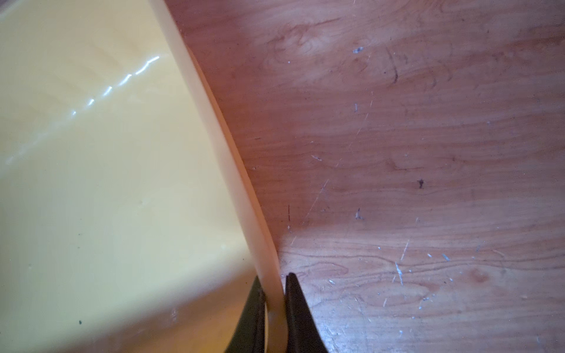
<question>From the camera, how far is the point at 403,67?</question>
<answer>Around 6 inches.</answer>
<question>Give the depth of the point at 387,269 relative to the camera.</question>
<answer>That's 5 inches.</answer>
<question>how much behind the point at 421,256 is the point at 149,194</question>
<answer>By about 1 inch.</answer>
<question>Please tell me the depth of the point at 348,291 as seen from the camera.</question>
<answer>Depth: 5 inches.</answer>
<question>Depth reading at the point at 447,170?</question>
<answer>The point at 447,170 sits about 5 inches away.</answer>
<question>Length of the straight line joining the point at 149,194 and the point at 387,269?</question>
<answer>The distance is about 7 inches.</answer>
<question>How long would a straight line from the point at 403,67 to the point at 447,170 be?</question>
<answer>3 inches</answer>
